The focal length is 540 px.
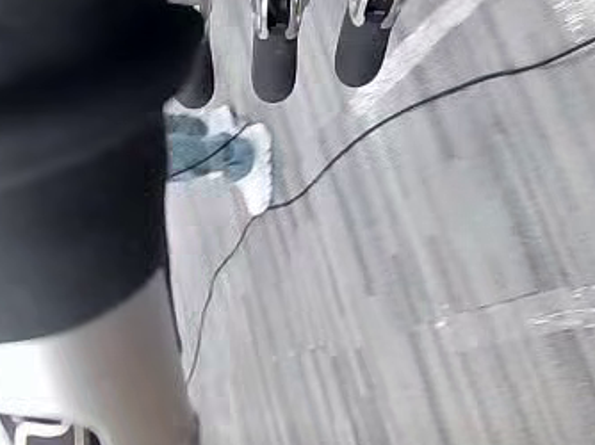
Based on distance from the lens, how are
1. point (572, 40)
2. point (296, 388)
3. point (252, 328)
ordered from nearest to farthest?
point (572, 40) < point (296, 388) < point (252, 328)

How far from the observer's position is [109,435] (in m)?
0.07

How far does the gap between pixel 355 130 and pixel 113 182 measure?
1089 mm

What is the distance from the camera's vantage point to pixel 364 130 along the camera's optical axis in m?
1.10

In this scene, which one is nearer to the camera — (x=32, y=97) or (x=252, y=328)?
(x=32, y=97)

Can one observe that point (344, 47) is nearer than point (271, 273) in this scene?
Yes

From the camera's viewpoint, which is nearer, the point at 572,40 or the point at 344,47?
the point at 344,47

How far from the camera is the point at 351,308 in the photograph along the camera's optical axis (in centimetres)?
117.2

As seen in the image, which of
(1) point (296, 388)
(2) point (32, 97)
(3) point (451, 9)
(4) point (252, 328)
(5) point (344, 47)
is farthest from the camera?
(4) point (252, 328)

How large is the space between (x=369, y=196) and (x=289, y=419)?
0.67 meters

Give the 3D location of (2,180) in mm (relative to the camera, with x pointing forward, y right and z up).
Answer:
(45, -26, 4)

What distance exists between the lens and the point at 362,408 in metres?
1.17

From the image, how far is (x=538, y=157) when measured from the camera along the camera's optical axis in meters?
0.81

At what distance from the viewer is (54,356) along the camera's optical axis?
2.40 inches

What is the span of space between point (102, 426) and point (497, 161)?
0.86 metres

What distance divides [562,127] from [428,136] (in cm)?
22.6

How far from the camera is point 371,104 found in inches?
42.33

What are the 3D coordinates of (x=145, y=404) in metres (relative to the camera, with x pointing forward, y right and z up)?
(0.070, -0.020, -0.024)

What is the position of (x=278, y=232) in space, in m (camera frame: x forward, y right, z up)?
(1.403, -0.052, -0.025)

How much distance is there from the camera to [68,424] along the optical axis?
6.6cm

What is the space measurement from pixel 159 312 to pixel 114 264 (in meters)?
0.01

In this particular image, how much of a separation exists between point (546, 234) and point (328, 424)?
0.71 metres

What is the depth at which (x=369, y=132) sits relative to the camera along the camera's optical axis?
1.09 metres
